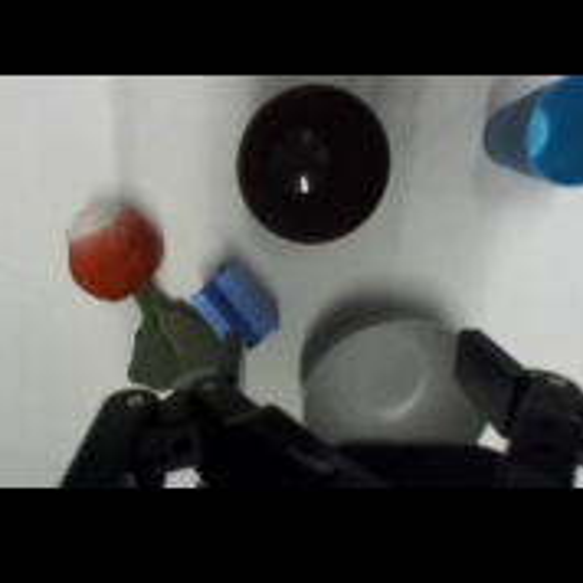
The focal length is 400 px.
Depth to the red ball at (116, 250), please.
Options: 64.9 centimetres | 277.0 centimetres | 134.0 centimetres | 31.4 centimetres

31.4 centimetres

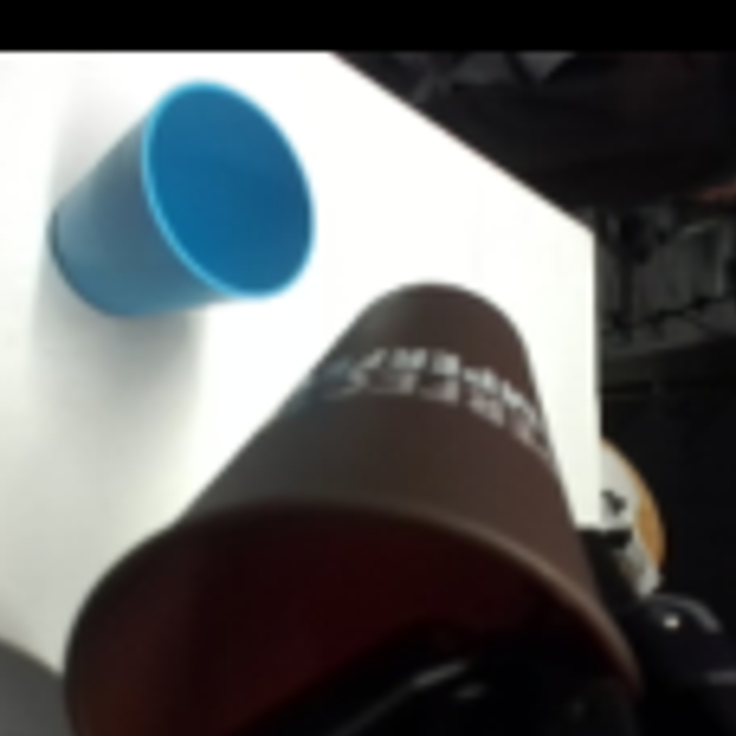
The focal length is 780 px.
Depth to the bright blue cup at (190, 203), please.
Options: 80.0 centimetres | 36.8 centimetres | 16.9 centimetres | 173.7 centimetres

36.8 centimetres

